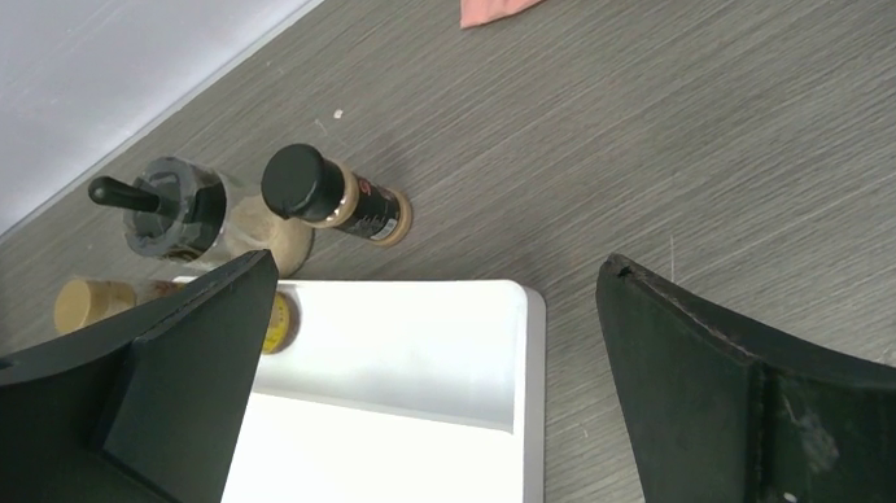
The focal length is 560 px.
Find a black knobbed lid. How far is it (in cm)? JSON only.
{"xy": [171, 204], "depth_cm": 32.2}
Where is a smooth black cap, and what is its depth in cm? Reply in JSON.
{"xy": [301, 178], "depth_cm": 29.2}
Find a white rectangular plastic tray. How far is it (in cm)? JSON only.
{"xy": [397, 405], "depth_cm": 34.9}
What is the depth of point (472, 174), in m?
0.369
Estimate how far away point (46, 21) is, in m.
0.426
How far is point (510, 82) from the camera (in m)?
0.373
